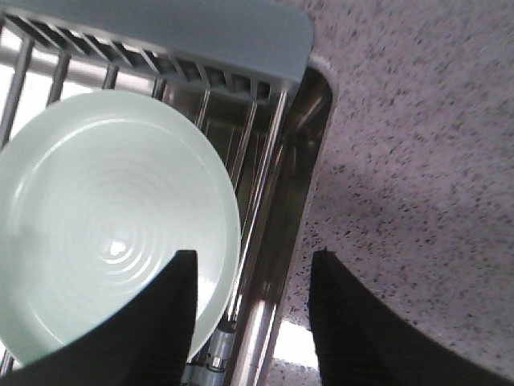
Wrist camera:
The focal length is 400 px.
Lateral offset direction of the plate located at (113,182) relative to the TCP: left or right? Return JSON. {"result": "left"}
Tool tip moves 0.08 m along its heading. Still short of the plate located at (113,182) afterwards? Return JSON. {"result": true}
